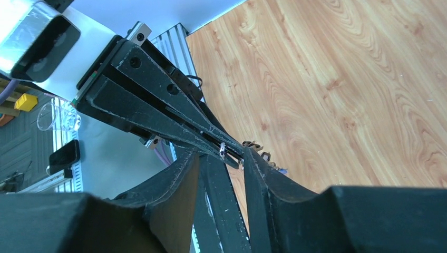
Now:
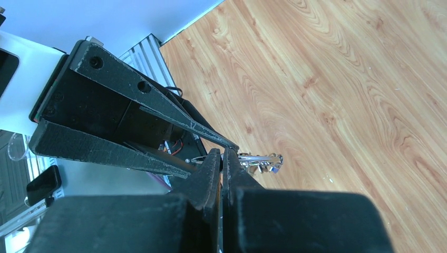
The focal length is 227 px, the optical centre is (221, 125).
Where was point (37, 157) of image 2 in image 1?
[61, 130]
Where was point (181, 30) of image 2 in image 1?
[209, 21]
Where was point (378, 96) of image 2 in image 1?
[407, 105]
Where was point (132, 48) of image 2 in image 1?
[160, 36]
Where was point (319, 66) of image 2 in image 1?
[345, 69]
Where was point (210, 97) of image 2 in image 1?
[229, 90]
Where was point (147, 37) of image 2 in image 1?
[175, 26]
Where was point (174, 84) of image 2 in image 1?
[195, 74]
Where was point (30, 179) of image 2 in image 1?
[54, 150]
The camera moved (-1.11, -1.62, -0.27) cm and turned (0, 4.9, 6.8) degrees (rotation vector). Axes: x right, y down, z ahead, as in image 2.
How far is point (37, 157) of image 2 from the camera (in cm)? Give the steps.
Same point in image 1: (61, 130)
Lens distortion: small
Corrected for the turn = (61, 130) rotated by (0, -4.9, -6.8) degrees = (32, 152)
Shift in x = 32 - 37 = -5 px, too small to triangulate
Depth by eye ≈ 73.8 cm
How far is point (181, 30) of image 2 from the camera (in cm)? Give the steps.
Same point in image 1: (209, 21)
Lens distortion: small
Corrected for the turn = (209, 21) rotated by (0, -4.9, -6.8) degrees = (177, 23)
Shift in y = 23 - 30 = -7 px, too small to triangulate
Depth by eye ≈ 66.5 cm
